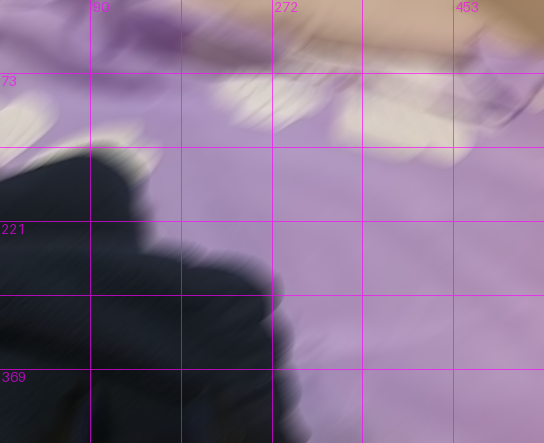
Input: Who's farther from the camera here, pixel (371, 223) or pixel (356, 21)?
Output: pixel (356, 21)
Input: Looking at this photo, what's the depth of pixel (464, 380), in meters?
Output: 0.136m
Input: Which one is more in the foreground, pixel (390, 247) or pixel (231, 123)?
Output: pixel (390, 247)
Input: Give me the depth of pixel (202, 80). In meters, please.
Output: 0.299m
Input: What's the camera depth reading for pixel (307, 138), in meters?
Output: 0.254m
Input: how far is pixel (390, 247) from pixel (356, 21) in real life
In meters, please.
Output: 0.242m
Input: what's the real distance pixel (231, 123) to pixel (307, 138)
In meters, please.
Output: 0.044m
